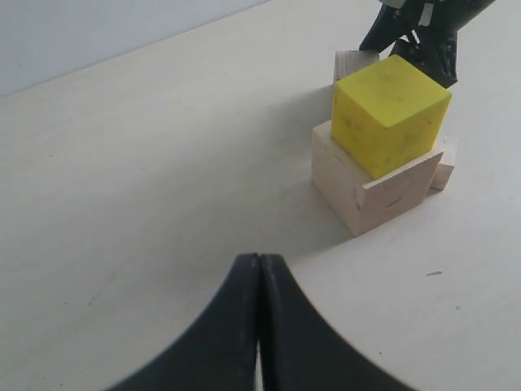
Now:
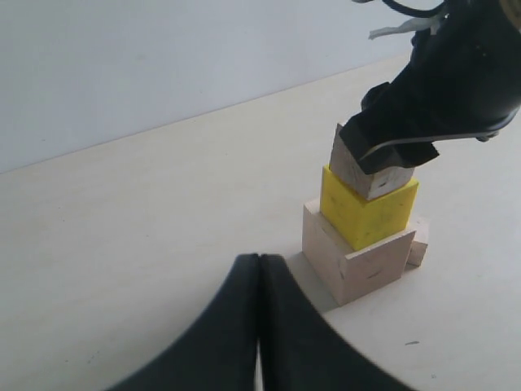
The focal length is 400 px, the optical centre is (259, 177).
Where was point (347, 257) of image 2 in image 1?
[364, 186]
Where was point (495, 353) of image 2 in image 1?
out of view
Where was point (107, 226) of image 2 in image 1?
[98, 162]
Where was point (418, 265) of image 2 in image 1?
[441, 190]
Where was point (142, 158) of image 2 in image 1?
[131, 85]
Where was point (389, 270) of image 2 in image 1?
[410, 197]
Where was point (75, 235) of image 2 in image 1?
[65, 173]
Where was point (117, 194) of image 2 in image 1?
[107, 126]
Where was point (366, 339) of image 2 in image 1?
[384, 271]
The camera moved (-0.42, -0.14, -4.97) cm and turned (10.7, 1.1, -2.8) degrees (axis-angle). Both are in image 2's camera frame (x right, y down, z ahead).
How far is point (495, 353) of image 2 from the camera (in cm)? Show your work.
Same point in image 1: out of view, so can't triangulate
Estimated depth: about 37.3 cm
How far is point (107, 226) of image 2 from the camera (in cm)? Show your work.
Same point in image 1: (98, 162)
Lens distortion: small
With the camera's turn undone = (98, 162) rotated by (-10.7, -1.1, 2.8) degrees = (87, 229)
Shift in x = 87 - 107 = -20 px
Pixels from centre = 87 - 259 = -172 px
Depth = (focal length * move right - pixels from centre * move ahead) / shift = (400 * (-0.42) - (-172) * (-4.97)) / (-20) = (-168 - 854.84) / (-20) = -1022.84 / (-20) = 51.1 cm
